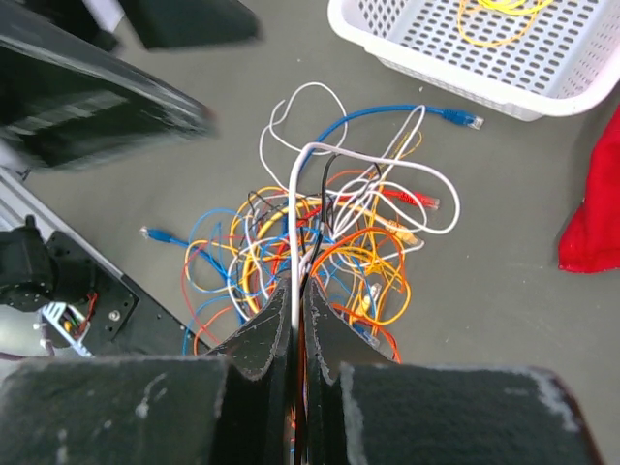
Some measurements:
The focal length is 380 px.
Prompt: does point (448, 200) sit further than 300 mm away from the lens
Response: yes

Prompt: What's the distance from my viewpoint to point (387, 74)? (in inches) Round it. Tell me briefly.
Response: The z-distance from the camera to point (387, 74) is 18 in.

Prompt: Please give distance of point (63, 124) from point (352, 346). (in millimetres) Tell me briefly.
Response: The 3D distance between point (63, 124) and point (352, 346) comes to 154 mm.

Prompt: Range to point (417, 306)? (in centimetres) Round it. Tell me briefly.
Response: Looking through the camera, point (417, 306) is about 40 cm away.

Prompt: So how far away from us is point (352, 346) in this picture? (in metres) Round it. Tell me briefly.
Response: Point (352, 346) is at a depth of 0.08 m.

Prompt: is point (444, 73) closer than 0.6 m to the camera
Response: yes

